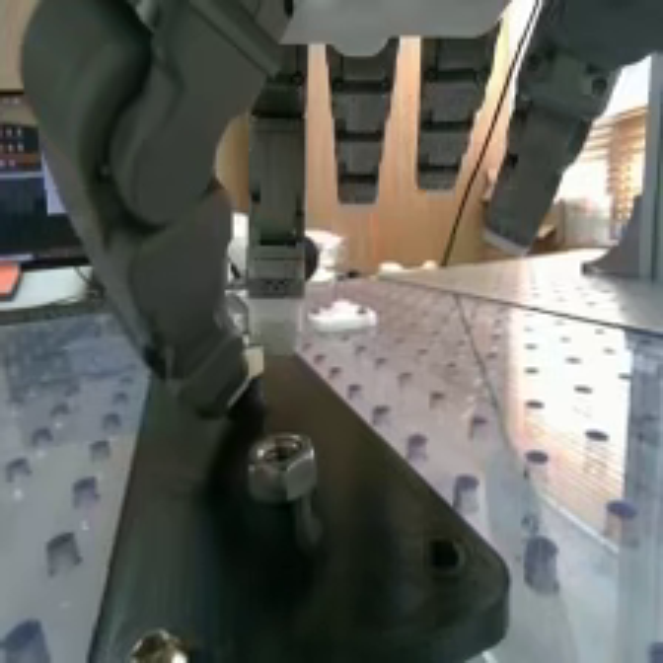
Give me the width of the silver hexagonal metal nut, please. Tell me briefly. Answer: Side to side, the width of the silver hexagonal metal nut is about 1.2 cm.
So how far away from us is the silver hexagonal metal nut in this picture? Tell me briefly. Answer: The range from the camera to the silver hexagonal metal nut is 7.5 cm.
